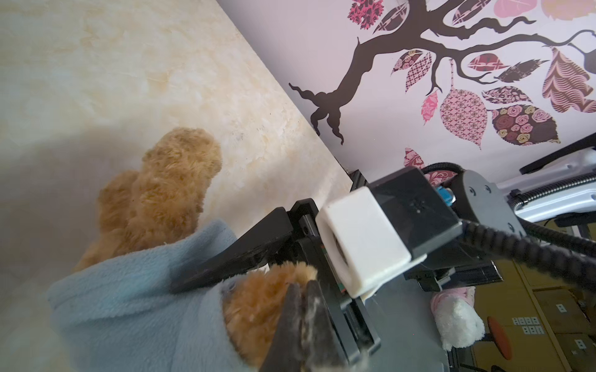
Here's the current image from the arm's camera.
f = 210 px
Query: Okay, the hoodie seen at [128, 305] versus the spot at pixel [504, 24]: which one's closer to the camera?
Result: The hoodie seen at [128, 305] is nearer.
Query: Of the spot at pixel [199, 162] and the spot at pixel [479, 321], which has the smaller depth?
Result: I'd say the spot at pixel [199, 162].
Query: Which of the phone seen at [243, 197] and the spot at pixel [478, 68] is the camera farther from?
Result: I'd need a view that shows the phone, and this one doesn't.
